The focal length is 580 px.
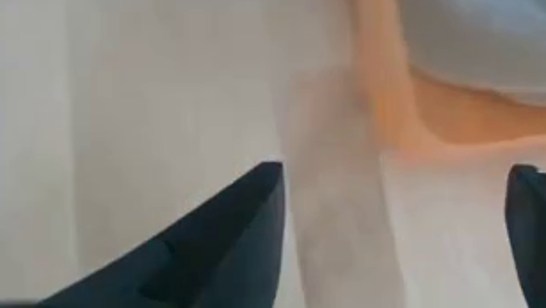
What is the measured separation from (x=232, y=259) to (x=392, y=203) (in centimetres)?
21.2

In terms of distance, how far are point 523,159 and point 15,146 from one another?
24.2cm

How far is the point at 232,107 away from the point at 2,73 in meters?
0.100

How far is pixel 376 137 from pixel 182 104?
0.094 metres

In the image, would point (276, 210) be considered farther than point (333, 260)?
No

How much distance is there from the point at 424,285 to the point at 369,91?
0.097 m

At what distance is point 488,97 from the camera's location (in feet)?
0.962

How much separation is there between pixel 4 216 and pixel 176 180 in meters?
0.069

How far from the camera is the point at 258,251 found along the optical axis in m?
0.085

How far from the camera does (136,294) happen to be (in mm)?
64

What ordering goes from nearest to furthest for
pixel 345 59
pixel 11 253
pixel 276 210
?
pixel 276 210 → pixel 11 253 → pixel 345 59

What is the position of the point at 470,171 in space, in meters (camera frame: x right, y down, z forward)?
(0.100, 0.009, 0.284)

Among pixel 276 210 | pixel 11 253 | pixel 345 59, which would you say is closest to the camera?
pixel 276 210

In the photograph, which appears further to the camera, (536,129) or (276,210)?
(536,129)

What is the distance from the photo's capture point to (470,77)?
28.4cm

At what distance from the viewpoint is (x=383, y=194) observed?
0.275m

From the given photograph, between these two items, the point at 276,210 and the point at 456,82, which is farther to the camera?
the point at 456,82

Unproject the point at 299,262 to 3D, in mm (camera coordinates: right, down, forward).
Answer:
(13, 48, 263)

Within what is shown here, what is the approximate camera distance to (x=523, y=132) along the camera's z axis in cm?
29.2

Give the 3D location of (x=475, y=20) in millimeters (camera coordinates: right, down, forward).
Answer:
(98, -64, 266)

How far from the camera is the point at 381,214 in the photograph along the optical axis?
0.273 metres

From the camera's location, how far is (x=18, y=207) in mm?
253

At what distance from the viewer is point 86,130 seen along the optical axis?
264 mm
